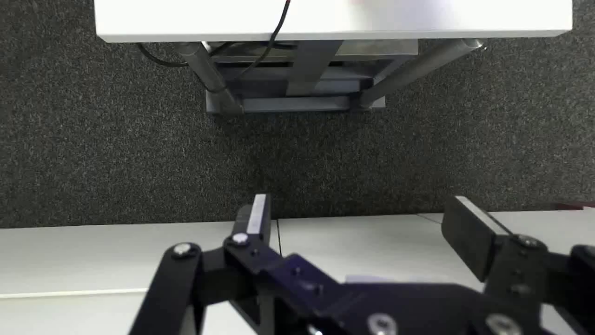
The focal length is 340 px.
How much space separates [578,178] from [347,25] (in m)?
1.372

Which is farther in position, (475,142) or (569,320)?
(475,142)

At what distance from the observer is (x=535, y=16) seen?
20.64 inches

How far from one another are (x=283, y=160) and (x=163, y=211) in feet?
1.568

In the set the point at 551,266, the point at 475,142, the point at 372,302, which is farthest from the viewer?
the point at 475,142

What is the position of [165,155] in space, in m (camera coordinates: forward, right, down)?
(1.235, -0.485, -0.050)

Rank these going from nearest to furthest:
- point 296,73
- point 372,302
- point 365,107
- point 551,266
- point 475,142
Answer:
point 372,302 < point 551,266 < point 296,73 < point 365,107 < point 475,142

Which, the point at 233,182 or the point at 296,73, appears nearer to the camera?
the point at 296,73

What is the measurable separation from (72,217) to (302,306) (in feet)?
4.617

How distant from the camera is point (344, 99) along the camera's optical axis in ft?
4.008

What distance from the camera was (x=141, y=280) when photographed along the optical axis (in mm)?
680

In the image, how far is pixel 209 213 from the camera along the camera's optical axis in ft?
4.140

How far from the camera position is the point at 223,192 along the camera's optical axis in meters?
1.260

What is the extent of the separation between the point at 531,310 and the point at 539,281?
0.015m

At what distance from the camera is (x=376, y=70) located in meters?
1.010

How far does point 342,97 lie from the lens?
1.220 metres

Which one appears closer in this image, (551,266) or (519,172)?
(551,266)

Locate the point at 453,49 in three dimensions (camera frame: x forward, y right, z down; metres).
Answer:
(0.612, 0.277, -0.214)

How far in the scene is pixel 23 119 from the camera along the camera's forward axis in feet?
3.919

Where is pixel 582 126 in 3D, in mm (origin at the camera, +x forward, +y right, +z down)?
(1350, 1117, -167)

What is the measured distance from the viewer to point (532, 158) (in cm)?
134.3

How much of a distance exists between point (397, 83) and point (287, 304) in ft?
2.885

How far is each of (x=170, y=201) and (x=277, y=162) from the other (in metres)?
0.417
